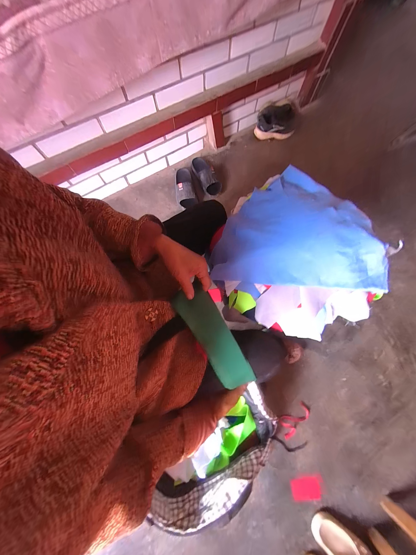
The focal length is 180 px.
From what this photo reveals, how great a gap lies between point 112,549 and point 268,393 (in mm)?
735

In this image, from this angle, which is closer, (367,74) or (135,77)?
(135,77)

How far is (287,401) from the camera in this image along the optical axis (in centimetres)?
73.6

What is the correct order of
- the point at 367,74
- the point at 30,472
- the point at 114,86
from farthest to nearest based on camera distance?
the point at 367,74
the point at 114,86
the point at 30,472

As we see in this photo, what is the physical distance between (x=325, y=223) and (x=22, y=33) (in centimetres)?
80.4

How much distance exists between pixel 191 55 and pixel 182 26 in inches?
4.49

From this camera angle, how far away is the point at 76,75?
51.5 cm

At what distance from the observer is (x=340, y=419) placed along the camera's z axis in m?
0.701

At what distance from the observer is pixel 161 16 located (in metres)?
0.524

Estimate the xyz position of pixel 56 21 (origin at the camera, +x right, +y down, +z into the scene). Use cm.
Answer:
(-36.5, -61.6, 43.0)

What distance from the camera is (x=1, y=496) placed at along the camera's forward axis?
129 mm

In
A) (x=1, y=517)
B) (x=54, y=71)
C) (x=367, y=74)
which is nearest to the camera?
(x=1, y=517)

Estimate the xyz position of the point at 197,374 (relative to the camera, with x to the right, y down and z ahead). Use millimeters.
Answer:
(-22, 193, 356)

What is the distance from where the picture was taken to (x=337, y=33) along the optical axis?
3.004 feet

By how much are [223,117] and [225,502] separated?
5.015 ft

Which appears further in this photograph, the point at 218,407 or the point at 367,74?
the point at 367,74

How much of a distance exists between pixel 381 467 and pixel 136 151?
5.283 ft

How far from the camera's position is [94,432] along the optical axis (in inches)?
7.65

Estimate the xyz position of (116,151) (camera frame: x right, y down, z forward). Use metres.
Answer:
(-0.383, -0.525, 0.748)

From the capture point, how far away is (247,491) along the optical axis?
0.516 metres

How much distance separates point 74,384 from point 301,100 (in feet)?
5.656

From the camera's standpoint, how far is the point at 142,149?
2.739 feet

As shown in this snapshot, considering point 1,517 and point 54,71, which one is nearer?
point 1,517
